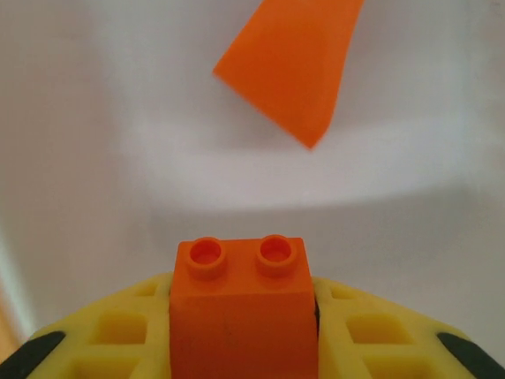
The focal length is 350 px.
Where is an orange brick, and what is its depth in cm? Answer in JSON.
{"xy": [242, 304], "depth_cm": 6.8}
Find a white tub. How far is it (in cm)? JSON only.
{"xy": [110, 153], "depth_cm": 13.6}
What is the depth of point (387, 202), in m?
0.139
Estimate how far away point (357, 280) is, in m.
0.149
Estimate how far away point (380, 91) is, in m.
0.128
